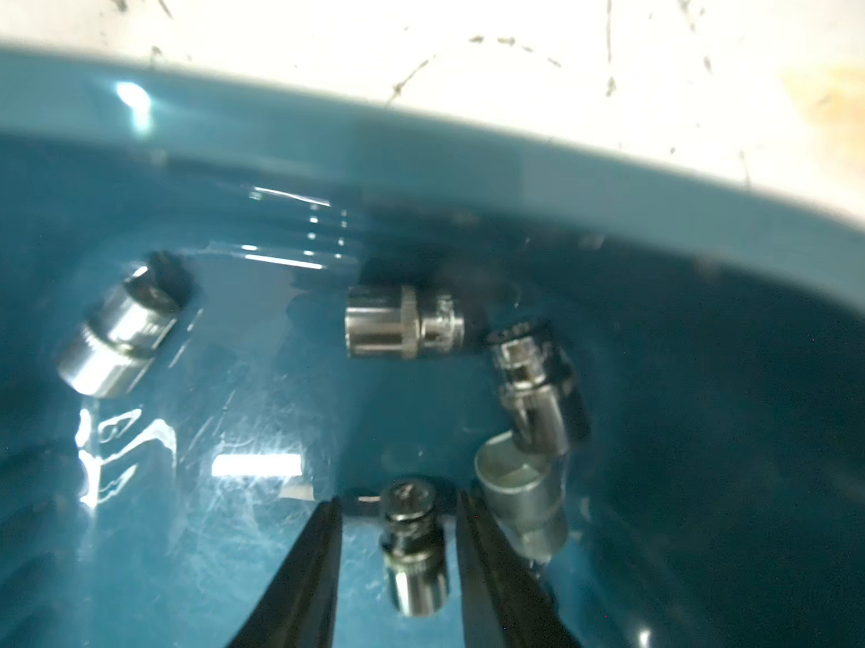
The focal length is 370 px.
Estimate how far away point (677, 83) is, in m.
0.087
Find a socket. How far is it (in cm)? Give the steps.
Position in the image: (413, 552)
Edges: (381, 549), (446, 546)
Apparent size = √((446 − 381)² + (549 − 546)²) = 65 px
Real size ≈ 1.6 cm
Depth = focal length × real size ÷ apparent size = 370 × 1.6 ÷ 65 = 9.1 cm
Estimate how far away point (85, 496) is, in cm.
9.9
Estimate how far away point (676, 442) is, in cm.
7.7
